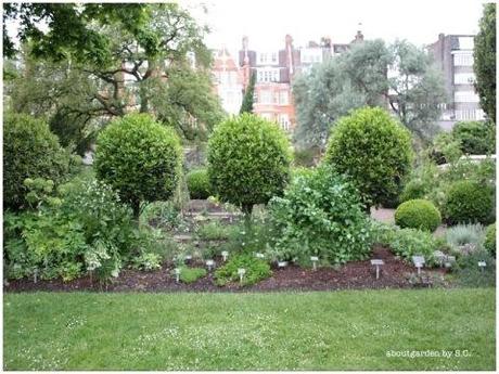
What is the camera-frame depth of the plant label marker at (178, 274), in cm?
562.1
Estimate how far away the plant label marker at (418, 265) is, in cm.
553.9
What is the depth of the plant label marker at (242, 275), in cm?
545.7
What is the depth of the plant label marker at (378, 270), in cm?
562.1
